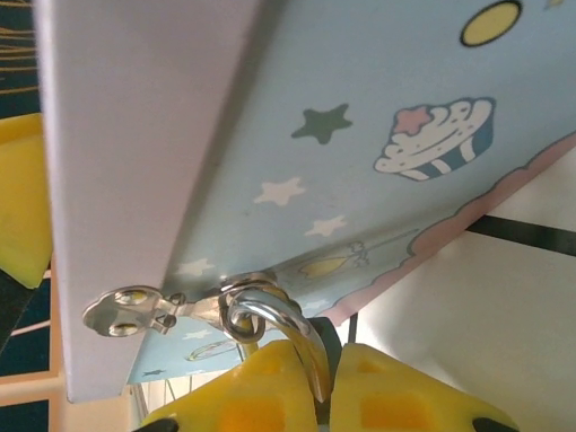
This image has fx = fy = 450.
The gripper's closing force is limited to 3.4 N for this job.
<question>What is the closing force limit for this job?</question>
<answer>3.4 N</answer>
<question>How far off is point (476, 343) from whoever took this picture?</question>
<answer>8.8 cm</answer>
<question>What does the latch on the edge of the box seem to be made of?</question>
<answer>It seems to be made of shiny, silvery metal.</answer>
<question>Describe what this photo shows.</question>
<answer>A pale blue box or tin decorated with stars and a cupcake fills much of the view, tilted at an angle. A metal latch on its edge has a shiny metal loop through it, and yellow gripper fingers are at the bottom of the photo, close to the loop.</answer>
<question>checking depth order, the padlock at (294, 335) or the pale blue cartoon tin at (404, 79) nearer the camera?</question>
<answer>the pale blue cartoon tin</answer>
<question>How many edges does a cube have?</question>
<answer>A cube has twelve edges.</answer>
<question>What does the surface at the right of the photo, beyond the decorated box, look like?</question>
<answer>It is a plain white surface with a dark stripe across it.</answer>
